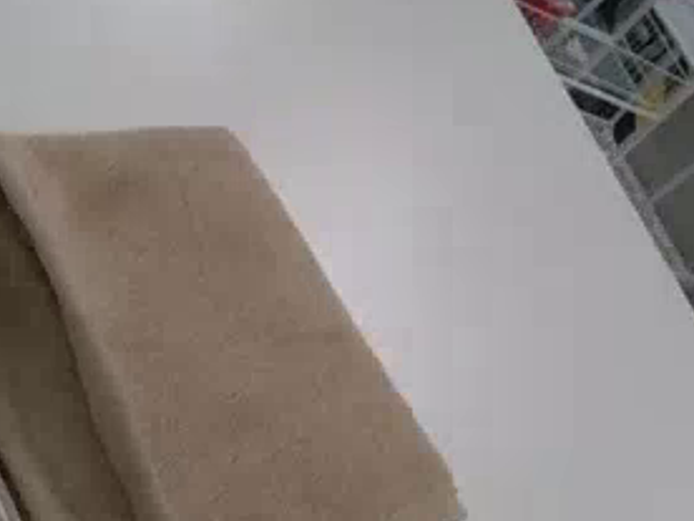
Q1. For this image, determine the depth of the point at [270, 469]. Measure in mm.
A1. Around 292 millimetres

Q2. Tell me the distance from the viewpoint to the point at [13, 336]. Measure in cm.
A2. Around 28.4 centimetres

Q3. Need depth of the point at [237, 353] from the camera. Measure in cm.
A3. Around 31.3 centimetres

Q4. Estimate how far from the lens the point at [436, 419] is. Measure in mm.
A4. Around 420 millimetres

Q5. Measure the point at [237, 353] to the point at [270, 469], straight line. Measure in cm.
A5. Around 4.1 centimetres

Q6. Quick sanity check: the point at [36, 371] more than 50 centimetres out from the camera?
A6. Nope

